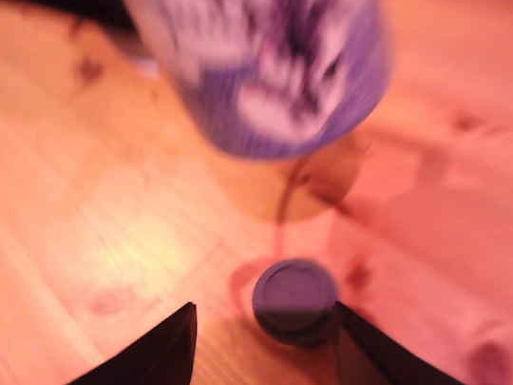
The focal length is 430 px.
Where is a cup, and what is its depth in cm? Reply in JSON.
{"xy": [260, 71], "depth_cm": 12.4}
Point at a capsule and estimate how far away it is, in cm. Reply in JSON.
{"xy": [294, 297], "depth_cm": 18.0}
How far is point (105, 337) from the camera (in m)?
0.234
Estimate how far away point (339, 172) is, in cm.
25.6
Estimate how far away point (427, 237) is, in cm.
22.0
